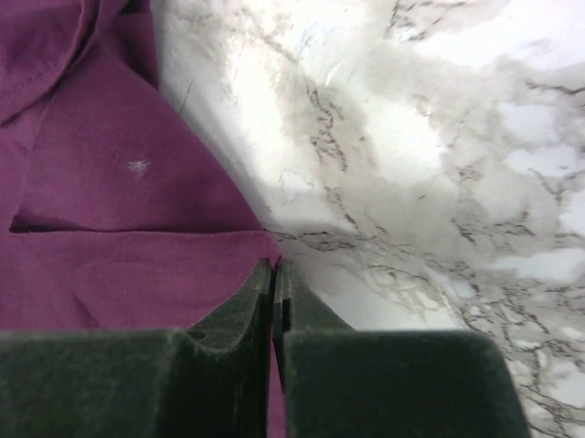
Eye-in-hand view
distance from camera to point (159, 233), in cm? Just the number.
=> 17.4
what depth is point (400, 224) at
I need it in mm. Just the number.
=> 175
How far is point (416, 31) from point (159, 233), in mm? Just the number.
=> 146
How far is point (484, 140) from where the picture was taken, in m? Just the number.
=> 0.156
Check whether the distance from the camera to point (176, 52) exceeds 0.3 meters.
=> No.
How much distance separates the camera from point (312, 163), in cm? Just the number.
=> 17.4
